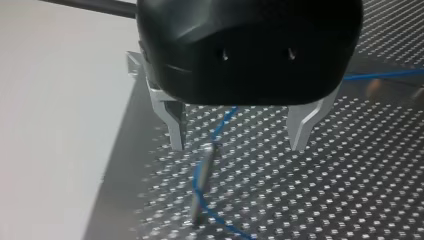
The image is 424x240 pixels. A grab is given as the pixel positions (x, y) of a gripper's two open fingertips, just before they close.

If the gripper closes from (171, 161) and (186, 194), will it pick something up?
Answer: No

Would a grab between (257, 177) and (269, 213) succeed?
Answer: No

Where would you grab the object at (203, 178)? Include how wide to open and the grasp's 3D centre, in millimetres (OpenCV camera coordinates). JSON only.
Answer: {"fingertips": [[185, 163], [225, 171]], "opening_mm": 34, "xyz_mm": [-8, 31, 250]}

